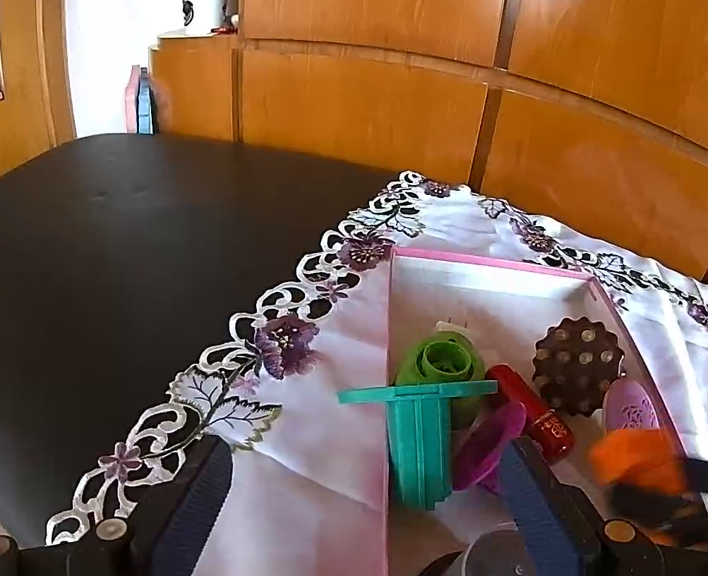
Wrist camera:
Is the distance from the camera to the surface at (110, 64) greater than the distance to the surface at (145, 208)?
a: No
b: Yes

b

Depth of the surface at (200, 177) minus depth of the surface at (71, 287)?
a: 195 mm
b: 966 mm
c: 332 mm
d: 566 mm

a

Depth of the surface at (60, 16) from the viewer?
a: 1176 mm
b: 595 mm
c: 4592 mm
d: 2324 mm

a

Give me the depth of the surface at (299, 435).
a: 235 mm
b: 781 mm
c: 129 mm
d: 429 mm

a

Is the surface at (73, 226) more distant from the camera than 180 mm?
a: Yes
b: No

a

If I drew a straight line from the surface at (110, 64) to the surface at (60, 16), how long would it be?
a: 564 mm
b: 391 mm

b

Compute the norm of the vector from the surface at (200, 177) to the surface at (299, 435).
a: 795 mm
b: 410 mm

b

